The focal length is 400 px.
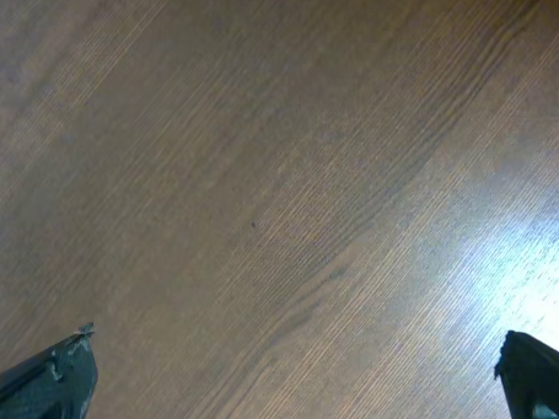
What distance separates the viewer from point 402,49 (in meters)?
0.350

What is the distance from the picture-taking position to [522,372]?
8.3 centimetres

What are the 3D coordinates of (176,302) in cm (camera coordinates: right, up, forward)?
(-8.7, -7.9, 33.7)

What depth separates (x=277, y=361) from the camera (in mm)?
327

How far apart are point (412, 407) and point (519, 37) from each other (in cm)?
32.9

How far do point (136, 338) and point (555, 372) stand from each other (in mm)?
323

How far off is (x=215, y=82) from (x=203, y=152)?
64 millimetres

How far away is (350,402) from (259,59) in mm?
302

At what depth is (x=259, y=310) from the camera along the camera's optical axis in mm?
332

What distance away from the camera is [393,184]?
337 millimetres

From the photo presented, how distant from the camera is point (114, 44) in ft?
1.200

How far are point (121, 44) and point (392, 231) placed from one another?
0.968 feet

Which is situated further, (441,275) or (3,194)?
(3,194)

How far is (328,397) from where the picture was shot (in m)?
0.321

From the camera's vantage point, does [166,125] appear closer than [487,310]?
No

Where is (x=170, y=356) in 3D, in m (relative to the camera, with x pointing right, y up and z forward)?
(-0.091, -0.123, 0.332)

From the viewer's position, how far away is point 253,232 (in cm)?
34.0

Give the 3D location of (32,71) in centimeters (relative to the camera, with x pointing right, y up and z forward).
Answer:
(-22.7, 12.6, 36.7)

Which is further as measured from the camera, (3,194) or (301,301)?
(3,194)

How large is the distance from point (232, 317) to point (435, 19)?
31.6cm

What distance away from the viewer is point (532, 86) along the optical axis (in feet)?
1.115
